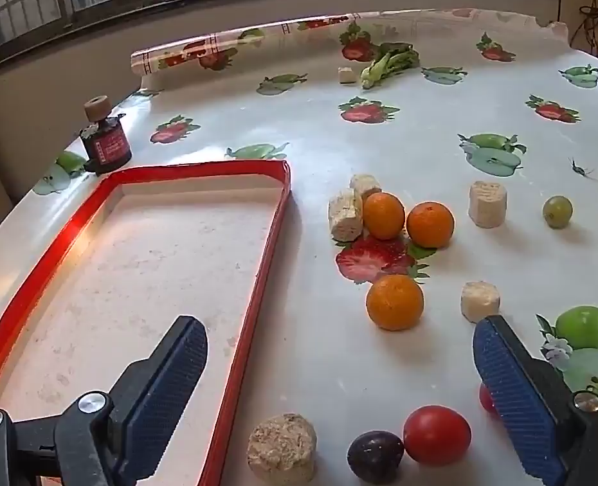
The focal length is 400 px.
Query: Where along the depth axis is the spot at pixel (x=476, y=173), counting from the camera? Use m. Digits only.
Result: 0.352
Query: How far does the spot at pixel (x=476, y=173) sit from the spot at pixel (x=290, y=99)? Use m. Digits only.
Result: 0.303
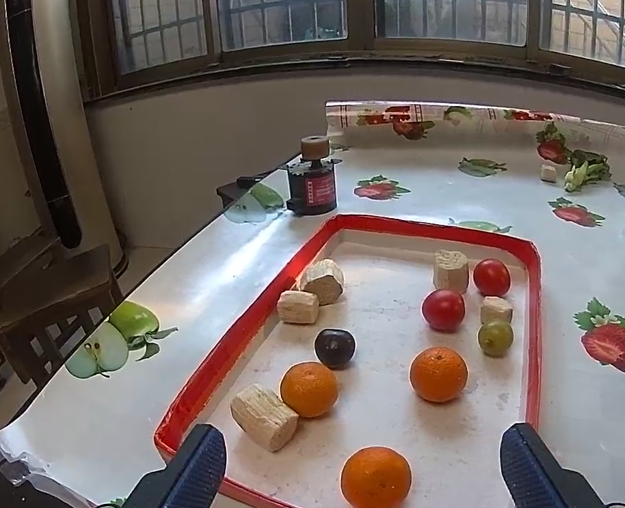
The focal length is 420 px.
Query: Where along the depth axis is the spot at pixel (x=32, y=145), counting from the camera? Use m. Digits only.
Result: 1.517
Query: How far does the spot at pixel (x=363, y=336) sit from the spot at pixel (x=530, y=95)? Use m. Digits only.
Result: 1.323
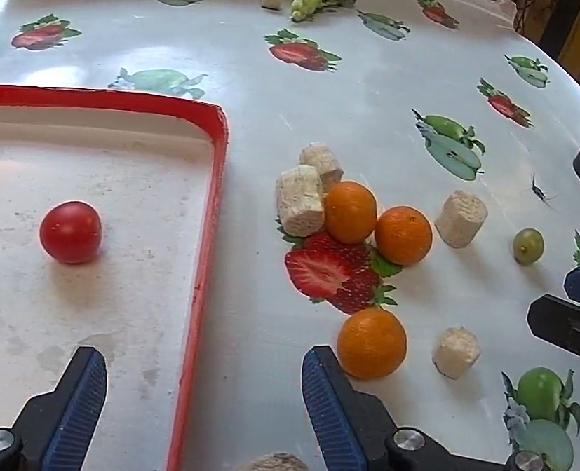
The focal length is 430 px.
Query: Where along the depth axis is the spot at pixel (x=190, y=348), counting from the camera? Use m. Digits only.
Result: 0.170
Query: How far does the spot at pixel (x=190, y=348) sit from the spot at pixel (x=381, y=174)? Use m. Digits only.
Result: 0.204
